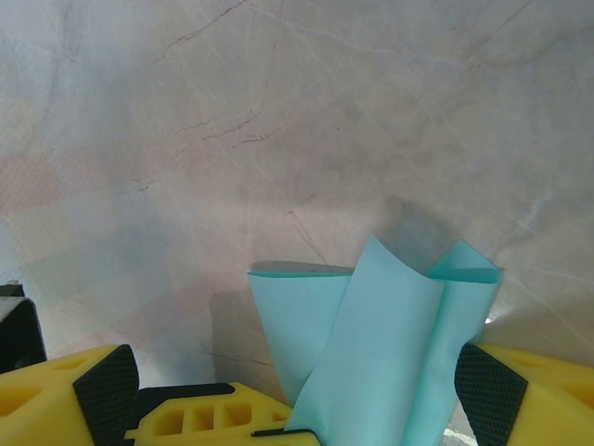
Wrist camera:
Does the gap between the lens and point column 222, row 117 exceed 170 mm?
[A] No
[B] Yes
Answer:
A
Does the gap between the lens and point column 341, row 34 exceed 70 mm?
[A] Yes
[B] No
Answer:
A
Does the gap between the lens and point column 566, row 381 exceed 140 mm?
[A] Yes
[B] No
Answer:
B
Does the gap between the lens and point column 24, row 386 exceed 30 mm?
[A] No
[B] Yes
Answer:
B
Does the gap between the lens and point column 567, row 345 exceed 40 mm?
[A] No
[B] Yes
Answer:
B
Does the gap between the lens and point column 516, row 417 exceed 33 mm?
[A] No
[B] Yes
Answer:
B
